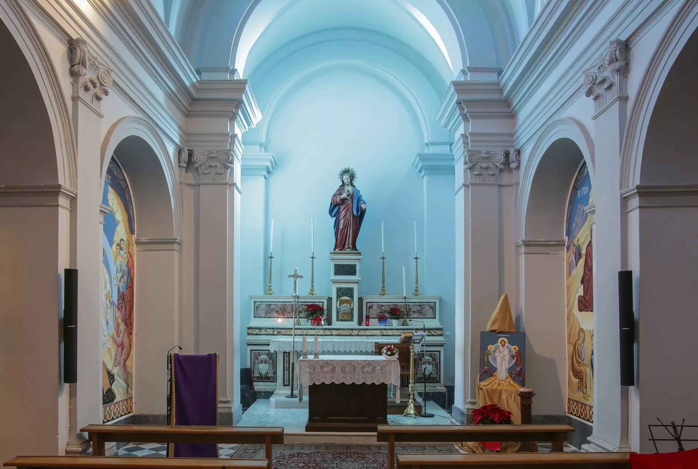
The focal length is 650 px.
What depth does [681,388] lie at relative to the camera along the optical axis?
5.41 meters

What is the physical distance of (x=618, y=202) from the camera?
5.84 m

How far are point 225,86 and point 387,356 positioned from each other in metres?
4.55

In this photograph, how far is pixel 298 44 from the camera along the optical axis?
43.5 ft

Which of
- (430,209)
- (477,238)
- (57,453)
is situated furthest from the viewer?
(430,209)

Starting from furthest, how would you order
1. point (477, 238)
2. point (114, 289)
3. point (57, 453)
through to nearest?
1. point (477, 238)
2. point (114, 289)
3. point (57, 453)

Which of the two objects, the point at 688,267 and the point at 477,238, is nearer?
the point at 688,267

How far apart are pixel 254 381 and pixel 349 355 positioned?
3200 millimetres

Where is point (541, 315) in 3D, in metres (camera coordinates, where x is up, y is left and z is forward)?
(-1.12, -2.65, 8.93)

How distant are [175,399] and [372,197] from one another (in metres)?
7.88

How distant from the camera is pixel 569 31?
280 inches

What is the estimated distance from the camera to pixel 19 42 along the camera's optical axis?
4875mm

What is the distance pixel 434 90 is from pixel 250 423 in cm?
770

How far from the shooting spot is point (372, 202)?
1359 centimetres

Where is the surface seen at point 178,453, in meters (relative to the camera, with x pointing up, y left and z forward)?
(-2.22, 1.73, 6.59)

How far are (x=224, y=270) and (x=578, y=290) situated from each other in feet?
16.0

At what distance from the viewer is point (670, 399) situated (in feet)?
17.7

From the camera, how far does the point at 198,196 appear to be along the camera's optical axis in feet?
31.5

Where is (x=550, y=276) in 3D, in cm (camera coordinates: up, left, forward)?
(-58, -281, 902)

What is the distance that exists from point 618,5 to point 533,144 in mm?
2946

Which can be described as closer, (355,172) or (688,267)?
(688,267)

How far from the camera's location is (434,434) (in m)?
5.13

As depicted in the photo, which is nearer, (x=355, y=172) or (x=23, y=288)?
(x=23, y=288)
